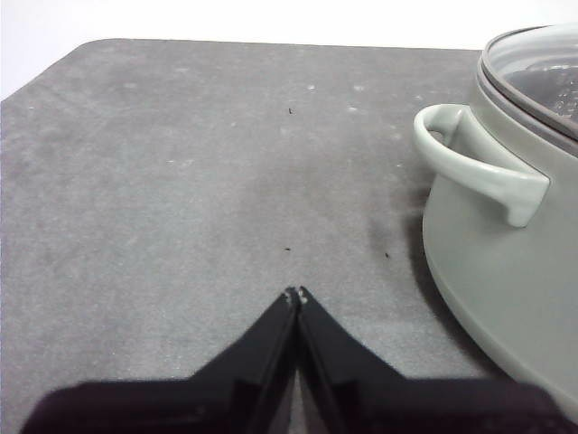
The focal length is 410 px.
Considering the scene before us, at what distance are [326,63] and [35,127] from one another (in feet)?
1.329

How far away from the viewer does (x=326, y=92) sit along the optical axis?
545 mm

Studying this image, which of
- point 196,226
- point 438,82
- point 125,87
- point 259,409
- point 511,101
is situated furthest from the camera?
point 438,82

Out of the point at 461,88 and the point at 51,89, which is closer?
the point at 51,89

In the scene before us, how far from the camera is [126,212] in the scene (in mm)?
332

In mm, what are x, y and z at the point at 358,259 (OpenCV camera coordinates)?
(46, 31, 297)

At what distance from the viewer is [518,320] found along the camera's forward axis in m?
0.189

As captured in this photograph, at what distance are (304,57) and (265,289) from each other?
491 mm

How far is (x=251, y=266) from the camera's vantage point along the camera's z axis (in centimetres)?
28.9

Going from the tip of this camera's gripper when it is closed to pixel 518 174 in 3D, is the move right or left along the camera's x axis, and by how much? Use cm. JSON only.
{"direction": "right", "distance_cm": 8.8}

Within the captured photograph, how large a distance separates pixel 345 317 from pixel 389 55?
0.549 m

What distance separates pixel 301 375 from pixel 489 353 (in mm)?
145

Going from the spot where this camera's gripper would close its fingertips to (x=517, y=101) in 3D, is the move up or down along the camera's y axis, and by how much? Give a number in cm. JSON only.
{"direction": "up", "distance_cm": 7.6}

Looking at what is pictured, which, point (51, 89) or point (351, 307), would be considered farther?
point (51, 89)

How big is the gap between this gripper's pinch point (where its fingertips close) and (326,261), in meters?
0.163

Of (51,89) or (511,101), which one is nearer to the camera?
(511,101)

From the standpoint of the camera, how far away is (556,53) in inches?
10.67

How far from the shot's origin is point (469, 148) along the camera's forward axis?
19.9 cm

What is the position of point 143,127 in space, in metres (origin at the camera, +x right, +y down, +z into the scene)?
(-0.166, -0.098, 0.448)

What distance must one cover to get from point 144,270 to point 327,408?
0.759 feet

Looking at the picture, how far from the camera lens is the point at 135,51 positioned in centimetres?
65.9

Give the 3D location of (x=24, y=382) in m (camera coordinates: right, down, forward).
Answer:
(-0.143, 0.087, 0.217)

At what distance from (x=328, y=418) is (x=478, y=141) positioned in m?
0.158

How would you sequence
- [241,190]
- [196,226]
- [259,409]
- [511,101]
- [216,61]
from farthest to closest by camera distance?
1. [216,61]
2. [241,190]
3. [196,226]
4. [511,101]
5. [259,409]

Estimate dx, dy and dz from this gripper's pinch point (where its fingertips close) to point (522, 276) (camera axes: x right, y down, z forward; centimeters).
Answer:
(10.0, -0.1, 4.9)

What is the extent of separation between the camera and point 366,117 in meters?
0.487

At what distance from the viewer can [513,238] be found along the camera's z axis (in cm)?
18.2
